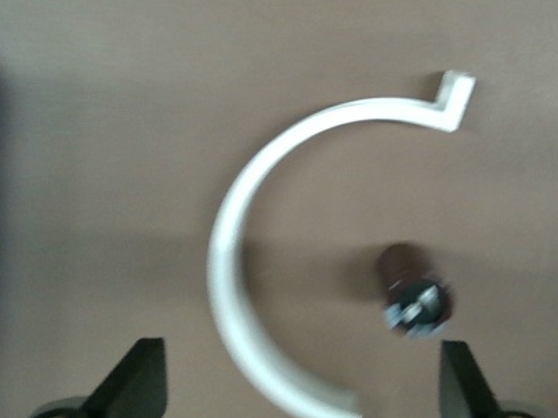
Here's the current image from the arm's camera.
Tell me the distance from the viewpoint to the capacitor at pixel (419,304).

~223 mm

Which of these is closer to the viewer: pixel (316,202) or pixel (491,414)?

Pixel (491,414)

What's the distance from my viewpoint to pixel (374,229)?

~265 mm

Report the depth value at pixel (166,64).

~258 mm

